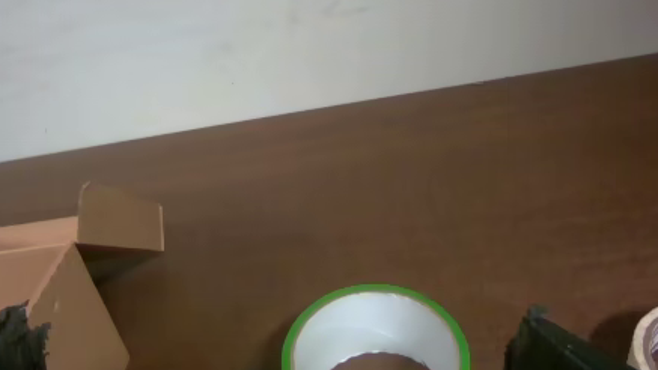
Where along the depth axis is the spot at (535, 226), counting from the camera? Measure in cm. Round it.
Answer: 38
Are the camera and the spot at (634, 181) separated by more than 91 cm?
Answer: no
What's the spatial distance between the spot at (279, 197) and the spot at (210, 182)? Measure in cm. Round it.
Answer: 9
